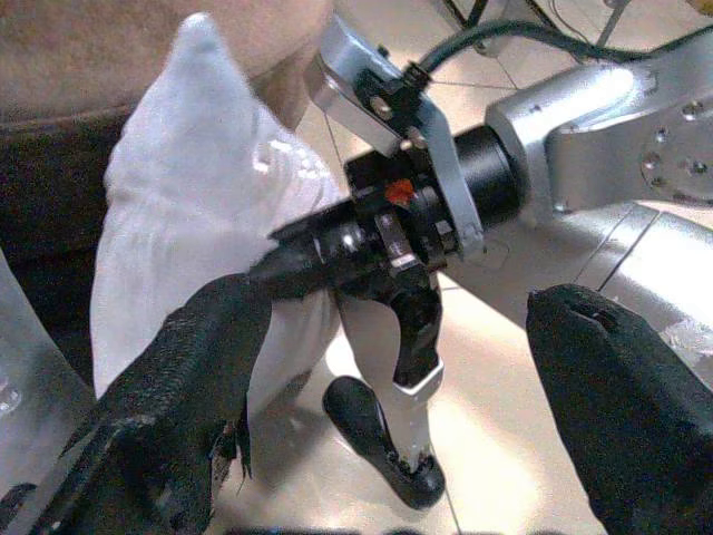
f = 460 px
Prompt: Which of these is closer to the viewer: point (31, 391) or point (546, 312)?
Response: Point (546, 312)

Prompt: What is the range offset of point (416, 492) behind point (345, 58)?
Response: About 16 inches

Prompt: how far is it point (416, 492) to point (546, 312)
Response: About 22 inches

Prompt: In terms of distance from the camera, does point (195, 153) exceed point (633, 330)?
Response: Yep

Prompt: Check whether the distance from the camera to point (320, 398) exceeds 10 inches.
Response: Yep

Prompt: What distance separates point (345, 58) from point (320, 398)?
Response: About 22 inches

